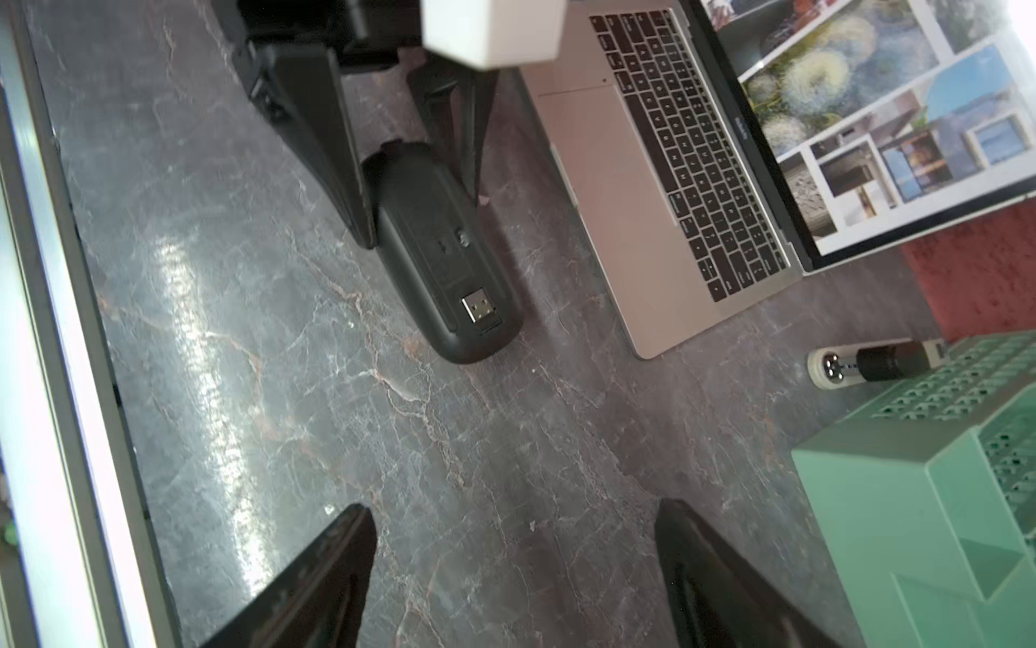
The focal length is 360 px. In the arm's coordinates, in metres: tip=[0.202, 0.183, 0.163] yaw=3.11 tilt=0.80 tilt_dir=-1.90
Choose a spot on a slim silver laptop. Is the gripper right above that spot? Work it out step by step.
Slim silver laptop: at (646, 168)
Spot straight below the gripper: (446, 469)
Error right in the picture ≈ 0.161 m
Error up in the picture ≈ 0.234 m
Picture right, in the arm's axes = (cos(yaw), sin(yaw)) = (cos(3.11), sin(3.11)) = (-1.000, 0.032)
Picture up, in the arm's axes = (-sin(yaw), cos(yaw)) = (-0.032, -1.000)
Move = error right × picture right + error up × picture up = 0.161 × (-1.000, 0.032) + 0.234 × (-0.032, -1.000) = (-0.168, -0.229) m
Goal = tip + move = (0.202, 0.183) + (-0.168, -0.229) = (0.034, -0.046) m
Distance to move = √((-0.168)² + (-0.229)²) = 0.284 m
Lined up (within 0.02 m)? 0.284 ≥ 0.02, so no
